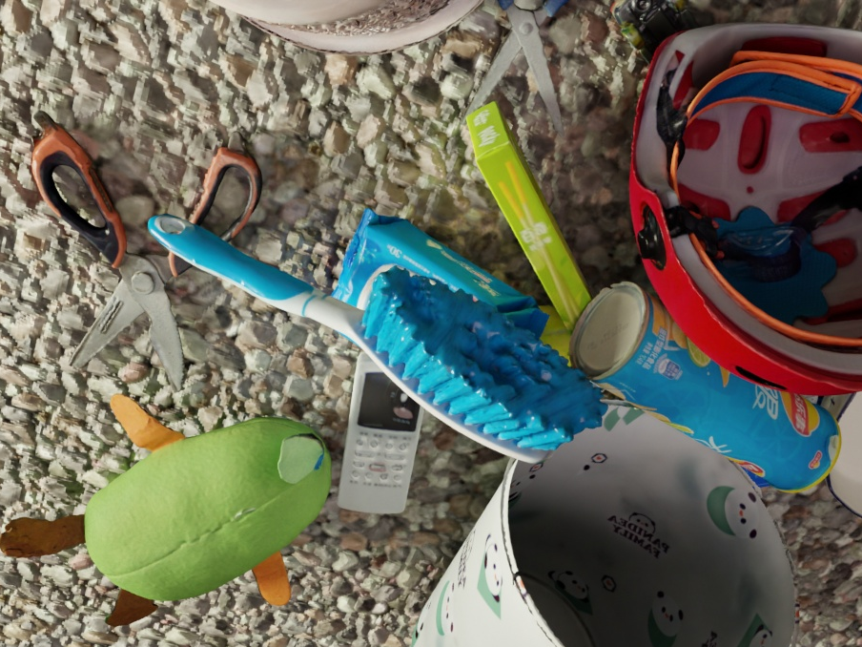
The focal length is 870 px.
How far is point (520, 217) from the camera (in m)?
0.581
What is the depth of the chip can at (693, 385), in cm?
60.7
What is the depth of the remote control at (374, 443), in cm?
70.6
